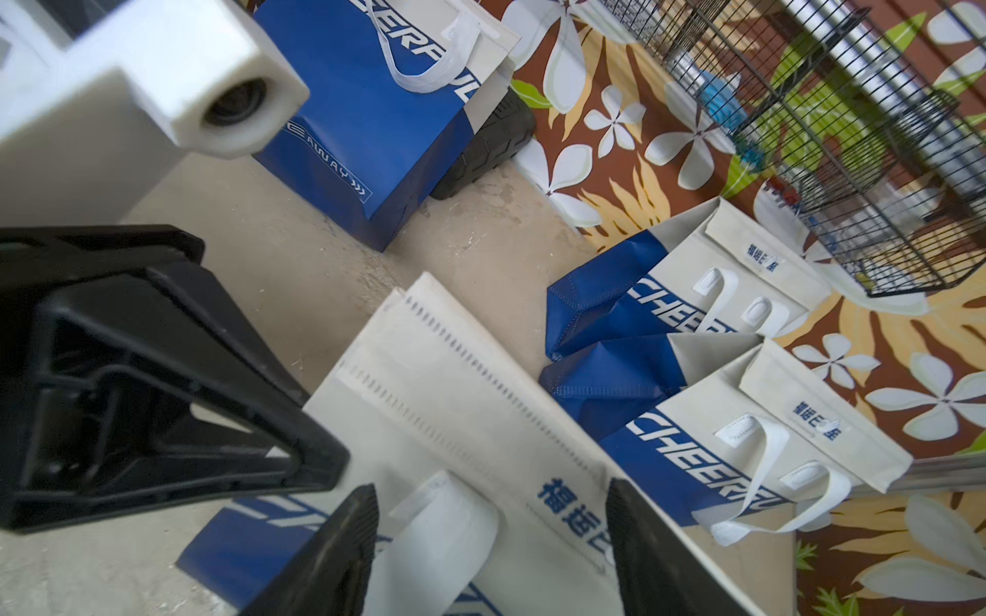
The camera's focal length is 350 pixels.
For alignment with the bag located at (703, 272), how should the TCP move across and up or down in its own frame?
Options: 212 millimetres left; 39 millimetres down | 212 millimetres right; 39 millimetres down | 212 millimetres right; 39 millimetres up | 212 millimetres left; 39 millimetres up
212 millimetres right; 39 millimetres down

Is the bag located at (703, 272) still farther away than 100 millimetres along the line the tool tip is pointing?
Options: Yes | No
Yes

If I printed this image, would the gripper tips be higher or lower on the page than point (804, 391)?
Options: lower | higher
lower

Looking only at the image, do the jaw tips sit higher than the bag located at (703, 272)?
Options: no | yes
no

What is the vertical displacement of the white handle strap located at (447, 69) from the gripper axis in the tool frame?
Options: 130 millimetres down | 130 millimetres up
130 millimetres up

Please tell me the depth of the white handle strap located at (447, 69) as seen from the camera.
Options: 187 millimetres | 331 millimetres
331 millimetres

